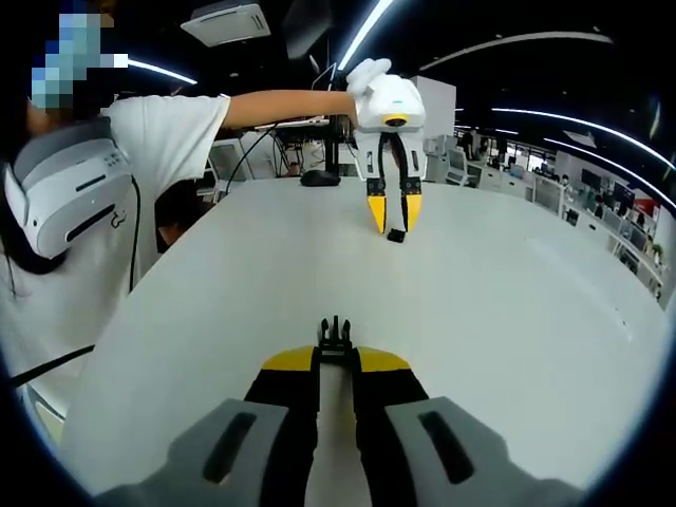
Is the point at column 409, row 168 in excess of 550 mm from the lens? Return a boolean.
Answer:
false
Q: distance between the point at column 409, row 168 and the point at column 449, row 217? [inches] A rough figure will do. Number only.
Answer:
7
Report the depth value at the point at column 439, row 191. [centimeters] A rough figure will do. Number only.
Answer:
58
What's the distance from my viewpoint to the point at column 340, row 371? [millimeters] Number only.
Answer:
120
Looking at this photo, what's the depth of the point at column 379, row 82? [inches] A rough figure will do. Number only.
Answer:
7
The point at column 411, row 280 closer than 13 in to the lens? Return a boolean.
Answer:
true
